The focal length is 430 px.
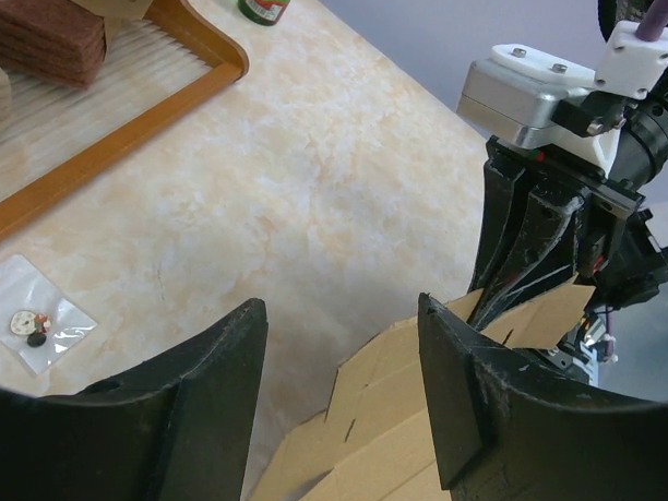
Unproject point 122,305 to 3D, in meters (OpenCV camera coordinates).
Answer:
(-0.156, 0.040, 0.314)

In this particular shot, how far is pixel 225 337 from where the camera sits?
0.342 ft

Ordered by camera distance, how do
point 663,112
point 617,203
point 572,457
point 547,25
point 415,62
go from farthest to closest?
point 415,62, point 547,25, point 663,112, point 617,203, point 572,457

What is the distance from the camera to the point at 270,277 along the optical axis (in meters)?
0.383

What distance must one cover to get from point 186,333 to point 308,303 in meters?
0.111

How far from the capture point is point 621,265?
0.433 metres

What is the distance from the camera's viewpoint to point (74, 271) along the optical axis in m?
0.311

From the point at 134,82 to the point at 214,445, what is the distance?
430 millimetres

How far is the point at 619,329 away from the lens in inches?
23.30

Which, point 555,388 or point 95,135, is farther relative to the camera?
point 95,135

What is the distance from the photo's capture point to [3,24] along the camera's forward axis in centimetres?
31.7

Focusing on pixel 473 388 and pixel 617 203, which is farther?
pixel 617 203

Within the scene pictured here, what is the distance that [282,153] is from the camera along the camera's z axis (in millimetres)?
469

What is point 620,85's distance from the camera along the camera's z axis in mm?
149

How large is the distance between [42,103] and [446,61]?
1.957 feet

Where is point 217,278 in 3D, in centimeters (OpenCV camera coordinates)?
(-9.8, 2.4, 35.9)

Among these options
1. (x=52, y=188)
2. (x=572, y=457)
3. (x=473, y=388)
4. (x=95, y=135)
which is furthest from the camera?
(x=95, y=135)

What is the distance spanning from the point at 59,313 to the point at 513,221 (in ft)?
0.986

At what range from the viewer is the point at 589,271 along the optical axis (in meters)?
0.258

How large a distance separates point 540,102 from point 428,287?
0.324 meters

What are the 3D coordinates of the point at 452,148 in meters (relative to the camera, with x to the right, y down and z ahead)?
(0.178, -0.152, 0.639)

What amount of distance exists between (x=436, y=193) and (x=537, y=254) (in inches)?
13.49

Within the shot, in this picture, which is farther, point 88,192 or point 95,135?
point 95,135
